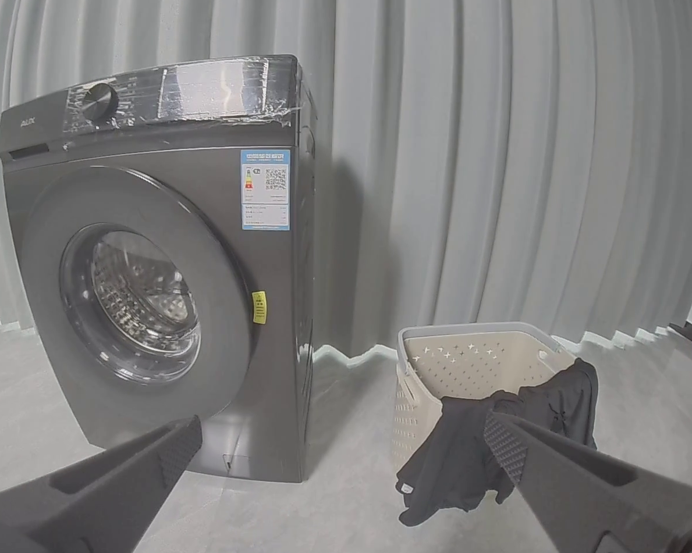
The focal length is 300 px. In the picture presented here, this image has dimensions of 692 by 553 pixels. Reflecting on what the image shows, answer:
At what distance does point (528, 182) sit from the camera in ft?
3.10

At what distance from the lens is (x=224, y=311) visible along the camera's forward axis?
0.41 metres

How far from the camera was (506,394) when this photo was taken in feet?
1.63

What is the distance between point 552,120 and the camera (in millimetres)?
859

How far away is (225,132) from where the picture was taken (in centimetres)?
35.9

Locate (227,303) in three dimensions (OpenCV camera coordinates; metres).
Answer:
(-0.166, 0.039, 0.406)

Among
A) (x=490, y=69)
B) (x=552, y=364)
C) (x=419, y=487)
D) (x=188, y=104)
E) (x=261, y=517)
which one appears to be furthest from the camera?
(x=490, y=69)

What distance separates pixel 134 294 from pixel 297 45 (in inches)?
31.31

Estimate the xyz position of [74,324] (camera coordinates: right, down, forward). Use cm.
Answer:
(-51.7, 9.7, 45.1)

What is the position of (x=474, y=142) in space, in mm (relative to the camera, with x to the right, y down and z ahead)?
(427, -443, 908)

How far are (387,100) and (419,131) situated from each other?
0.14 metres

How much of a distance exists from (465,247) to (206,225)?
87.5cm

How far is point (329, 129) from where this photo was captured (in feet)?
2.93

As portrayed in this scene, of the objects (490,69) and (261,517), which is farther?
(490,69)

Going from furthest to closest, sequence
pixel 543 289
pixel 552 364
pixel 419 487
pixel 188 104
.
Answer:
pixel 543 289, pixel 552 364, pixel 419 487, pixel 188 104

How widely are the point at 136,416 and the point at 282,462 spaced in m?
0.32

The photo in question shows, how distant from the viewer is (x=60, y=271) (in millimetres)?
410

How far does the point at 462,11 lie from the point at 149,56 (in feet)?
3.42

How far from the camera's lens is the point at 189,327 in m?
0.50

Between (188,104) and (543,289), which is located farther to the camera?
(543,289)

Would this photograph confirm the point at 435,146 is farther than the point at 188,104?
Yes

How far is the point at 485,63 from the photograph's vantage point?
80.1 centimetres

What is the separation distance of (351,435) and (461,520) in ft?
1.18
